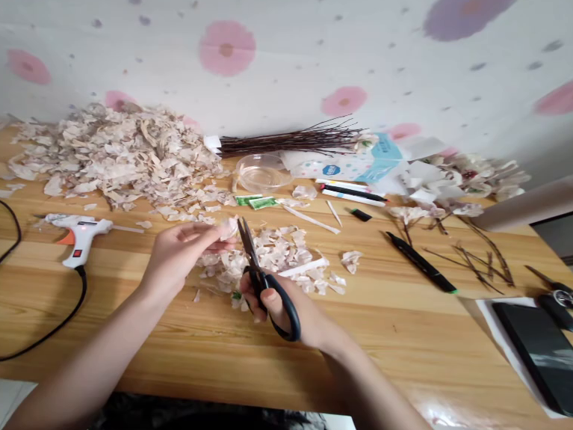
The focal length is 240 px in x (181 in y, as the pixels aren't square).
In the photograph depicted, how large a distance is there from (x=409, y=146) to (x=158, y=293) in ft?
1.879

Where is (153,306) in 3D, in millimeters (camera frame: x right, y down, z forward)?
(-126, 118, 207)

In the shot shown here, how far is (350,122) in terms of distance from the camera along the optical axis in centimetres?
51.0

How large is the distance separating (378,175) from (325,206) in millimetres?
149

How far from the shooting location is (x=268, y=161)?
1.756 feet

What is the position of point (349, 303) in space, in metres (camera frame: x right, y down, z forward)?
(0.086, 0.175, 0.402)

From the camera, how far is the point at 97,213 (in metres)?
0.341

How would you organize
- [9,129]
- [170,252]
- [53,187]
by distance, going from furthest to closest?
1. [9,129]
2. [53,187]
3. [170,252]

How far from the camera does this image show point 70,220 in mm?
299

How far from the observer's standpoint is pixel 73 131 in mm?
338

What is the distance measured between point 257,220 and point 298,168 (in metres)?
0.190

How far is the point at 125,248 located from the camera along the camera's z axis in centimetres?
32.8

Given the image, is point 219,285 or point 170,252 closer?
point 170,252

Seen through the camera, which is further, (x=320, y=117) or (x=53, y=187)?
(x=320, y=117)

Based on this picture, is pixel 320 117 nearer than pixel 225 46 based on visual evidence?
No

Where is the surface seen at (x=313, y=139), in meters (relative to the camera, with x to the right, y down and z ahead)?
(0.049, -0.202, 0.505)

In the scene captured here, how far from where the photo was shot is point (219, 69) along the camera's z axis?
388 millimetres

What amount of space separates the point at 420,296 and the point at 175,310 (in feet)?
1.247

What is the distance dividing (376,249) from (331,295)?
0.148 meters

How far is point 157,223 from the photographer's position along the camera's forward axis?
1.214 feet

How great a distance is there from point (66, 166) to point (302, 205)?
0.473 metres

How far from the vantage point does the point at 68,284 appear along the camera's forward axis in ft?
0.880

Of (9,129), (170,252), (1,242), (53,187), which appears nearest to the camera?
(170,252)
